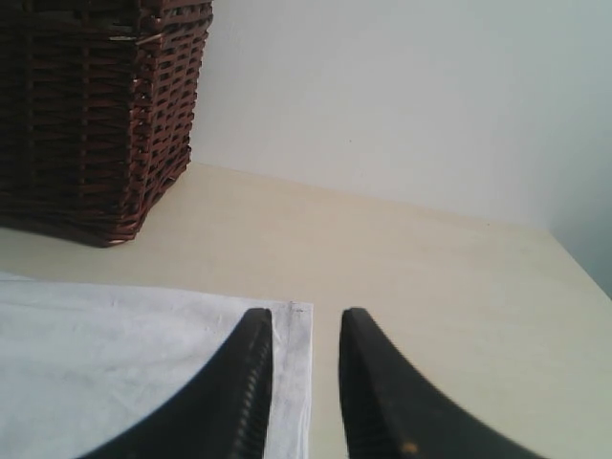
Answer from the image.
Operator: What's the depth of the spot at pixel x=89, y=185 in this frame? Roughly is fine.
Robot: approximately 438 mm
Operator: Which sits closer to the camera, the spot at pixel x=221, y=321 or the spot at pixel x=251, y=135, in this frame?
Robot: the spot at pixel x=221, y=321
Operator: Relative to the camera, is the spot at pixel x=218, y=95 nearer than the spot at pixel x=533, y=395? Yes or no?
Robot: no
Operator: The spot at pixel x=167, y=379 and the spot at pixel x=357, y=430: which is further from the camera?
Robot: the spot at pixel x=167, y=379
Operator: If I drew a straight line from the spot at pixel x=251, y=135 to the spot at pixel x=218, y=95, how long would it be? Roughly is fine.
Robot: approximately 69 mm
